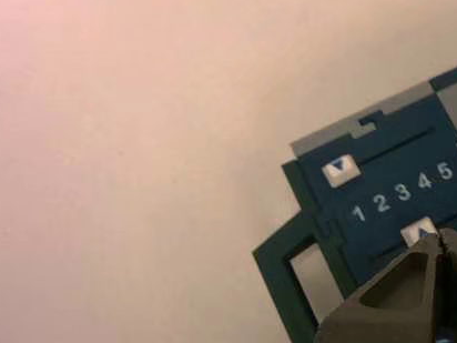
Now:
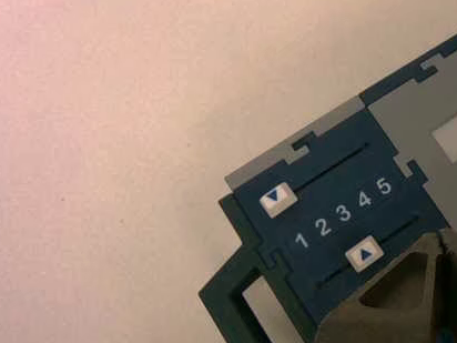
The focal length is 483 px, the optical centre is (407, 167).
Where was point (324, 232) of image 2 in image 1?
[382, 208]
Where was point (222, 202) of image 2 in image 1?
[285, 167]
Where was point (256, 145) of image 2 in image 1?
[314, 123]
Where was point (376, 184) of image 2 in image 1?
[438, 168]
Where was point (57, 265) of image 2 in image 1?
[108, 215]
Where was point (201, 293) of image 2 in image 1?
[254, 253]
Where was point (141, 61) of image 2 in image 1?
[213, 30]
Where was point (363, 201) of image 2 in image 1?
[423, 183]
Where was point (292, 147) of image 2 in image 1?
[359, 122]
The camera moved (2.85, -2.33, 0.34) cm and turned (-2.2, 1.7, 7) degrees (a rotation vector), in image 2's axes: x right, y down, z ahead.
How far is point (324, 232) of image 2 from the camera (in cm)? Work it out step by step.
Same point in image 1: (382, 208)
Lens distortion: small
Corrected for the turn = (382, 208) rotated by (2.2, -1.7, -7) degrees = (372, 193)
Shift in x = 372 − 324 = 48 px
Pixels from centre = 372 − 407 = -35 px
Depth = (focal length × move right − pixels from centre × move ahead) / shift = (483 × 2.85 − (-35) × 0.34) / 48 = (1376.55 − (-11.9)) / 48 = 1388.45 / 48 = 28.9 cm
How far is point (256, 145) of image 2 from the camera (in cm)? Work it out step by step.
Same point in image 1: (314, 123)
Lens distortion: small
Corrected for the turn = (314, 123) rotated by (2.2, -1.7, -7) degrees = (293, 117)
Shift in x = 293 − 256 = 37 px
Pixels from centre = 293 − 407 = -114 px
Depth = (focal length × move right − pixels from centre × move ahead) / shift = (483 × 2.85 − (-114) × 0.34) / 37 = (1376.55 − (-38.76)) / 37 = 1415.31 / 37 = 38.3 cm
